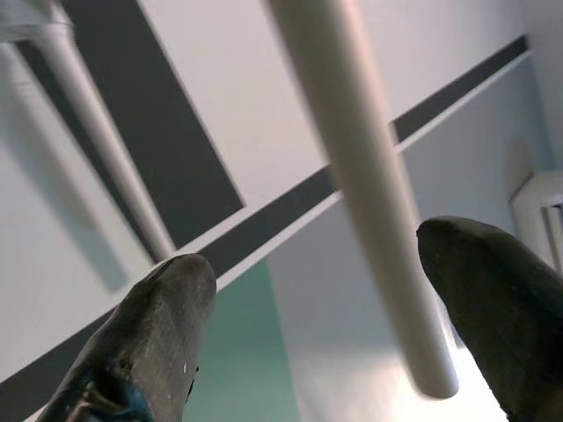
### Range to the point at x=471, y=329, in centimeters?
~7.8 centimeters

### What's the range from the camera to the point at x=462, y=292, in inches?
~3.2 inches

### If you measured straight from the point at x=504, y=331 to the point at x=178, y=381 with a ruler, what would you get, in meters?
~0.066 meters

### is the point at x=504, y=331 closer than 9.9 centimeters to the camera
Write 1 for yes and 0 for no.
1

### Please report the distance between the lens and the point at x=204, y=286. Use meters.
~0.091 meters

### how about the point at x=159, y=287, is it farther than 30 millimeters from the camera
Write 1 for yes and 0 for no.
1

